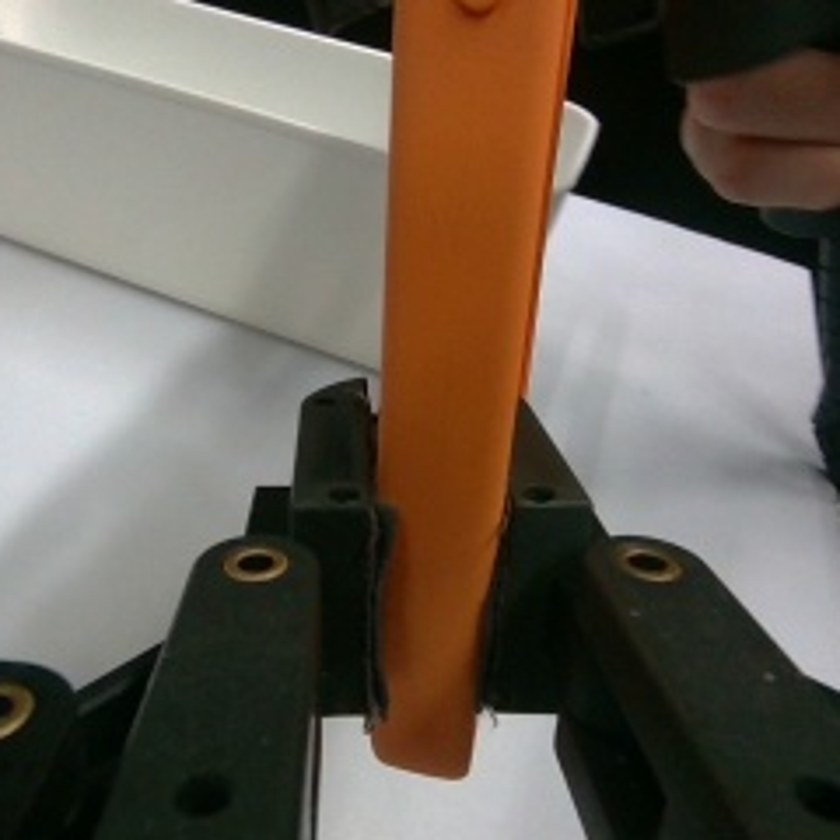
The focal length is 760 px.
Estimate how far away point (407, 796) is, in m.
0.192
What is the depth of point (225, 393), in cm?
29.3
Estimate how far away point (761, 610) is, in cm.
25.2
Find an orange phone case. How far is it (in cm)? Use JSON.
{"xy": [477, 47], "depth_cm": 6.3}
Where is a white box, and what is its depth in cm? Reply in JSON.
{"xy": [159, 131], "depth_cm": 27.5}
